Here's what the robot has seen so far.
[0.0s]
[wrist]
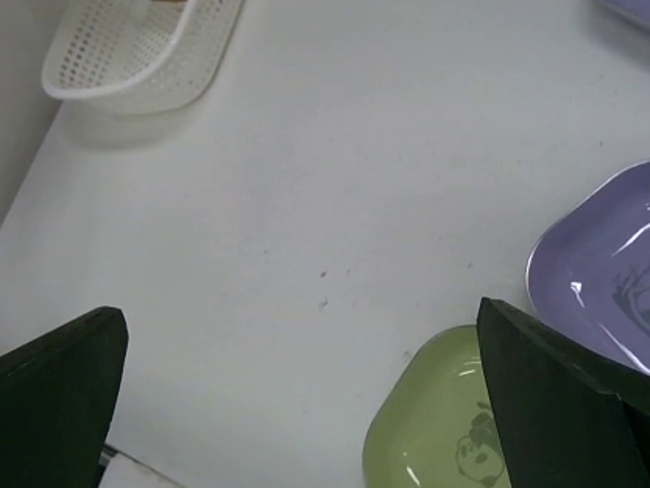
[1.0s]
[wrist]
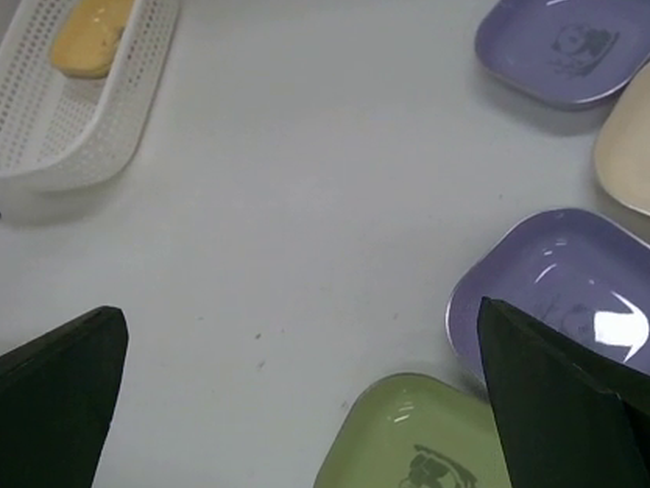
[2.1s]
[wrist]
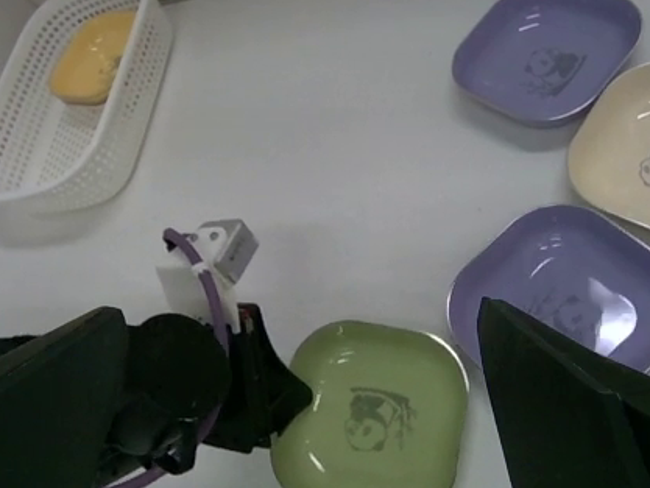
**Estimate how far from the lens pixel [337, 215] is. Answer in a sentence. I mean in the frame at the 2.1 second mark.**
It's roughly 23 inches from the lens.

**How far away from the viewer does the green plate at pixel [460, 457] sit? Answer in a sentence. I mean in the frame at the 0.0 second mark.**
I'd estimate 16 inches.

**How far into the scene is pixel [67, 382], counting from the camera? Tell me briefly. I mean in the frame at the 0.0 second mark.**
About 5 inches from the camera.

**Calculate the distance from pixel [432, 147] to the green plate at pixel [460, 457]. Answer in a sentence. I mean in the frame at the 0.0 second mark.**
My estimate is 10 inches.

